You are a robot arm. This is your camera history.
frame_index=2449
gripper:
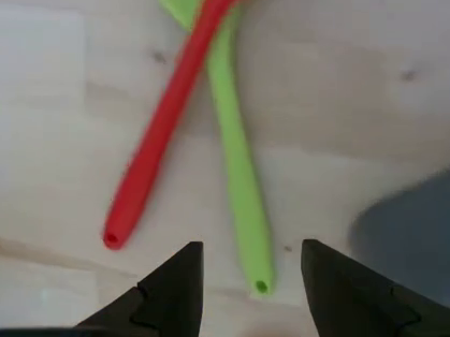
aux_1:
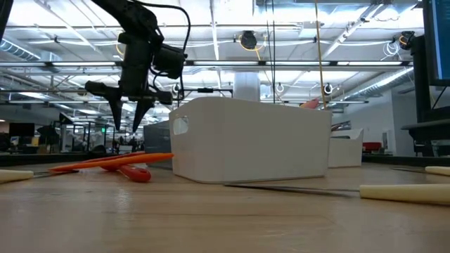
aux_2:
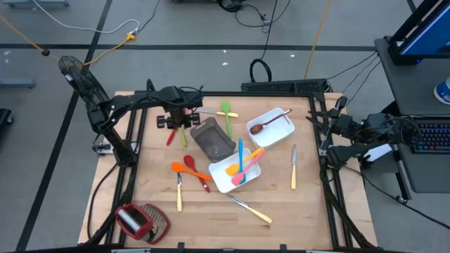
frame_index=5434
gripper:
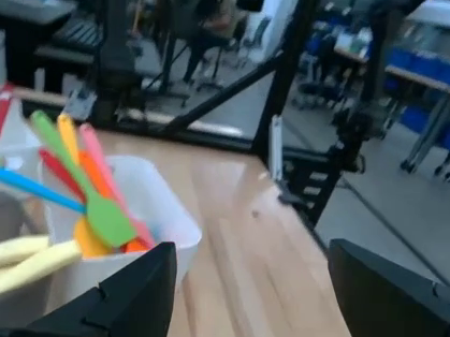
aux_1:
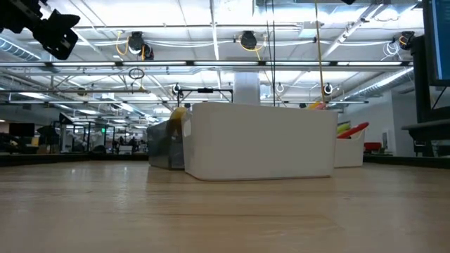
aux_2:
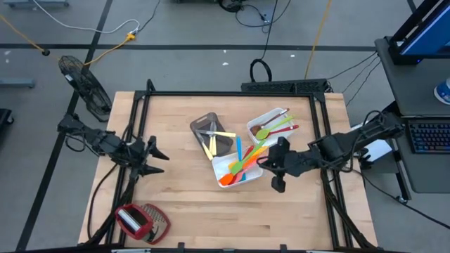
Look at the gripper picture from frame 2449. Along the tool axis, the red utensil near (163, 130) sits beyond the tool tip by seven centimetres.
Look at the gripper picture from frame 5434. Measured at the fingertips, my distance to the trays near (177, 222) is thirty centimetres.
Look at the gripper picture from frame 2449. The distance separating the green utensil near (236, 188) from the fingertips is seven centimetres.
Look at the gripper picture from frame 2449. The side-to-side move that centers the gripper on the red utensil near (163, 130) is four centimetres to the left.
